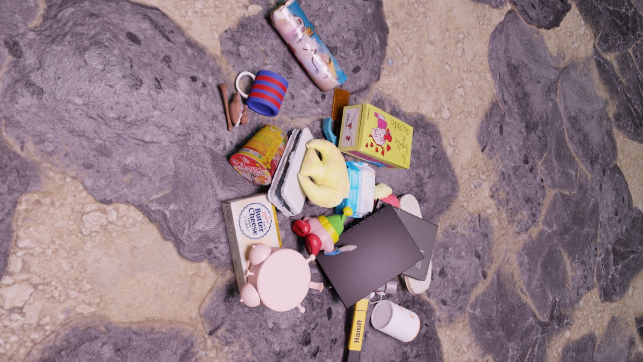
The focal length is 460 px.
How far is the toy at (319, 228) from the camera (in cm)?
108.9
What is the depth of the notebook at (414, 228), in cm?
120.6
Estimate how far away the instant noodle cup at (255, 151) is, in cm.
101.7
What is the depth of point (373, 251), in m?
1.126
